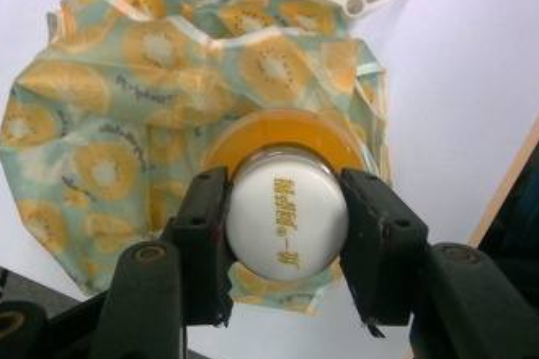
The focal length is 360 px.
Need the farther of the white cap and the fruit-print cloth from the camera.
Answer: fruit-print cloth
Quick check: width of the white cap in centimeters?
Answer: 3
